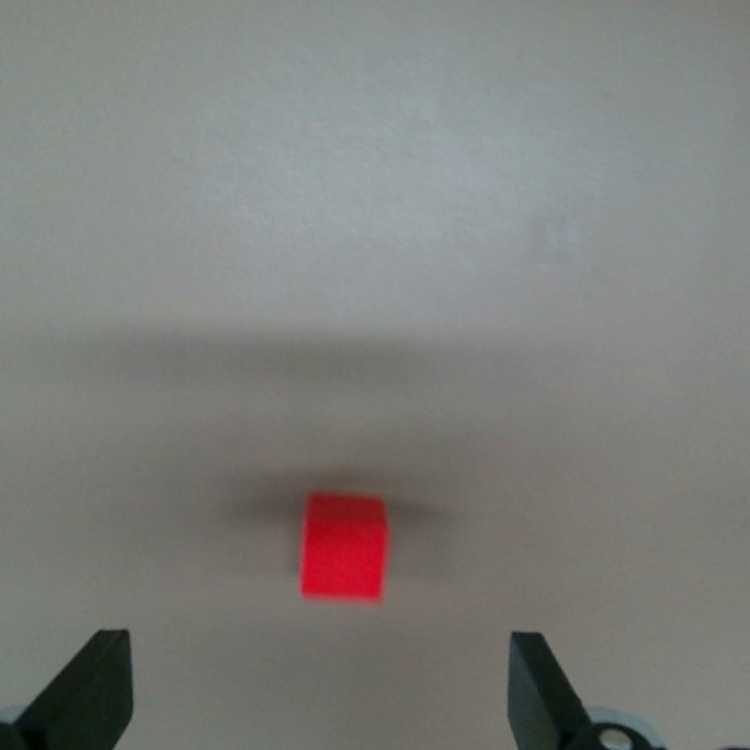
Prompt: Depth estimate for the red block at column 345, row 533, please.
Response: 37.4 cm

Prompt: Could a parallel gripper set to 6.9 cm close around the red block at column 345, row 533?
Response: yes

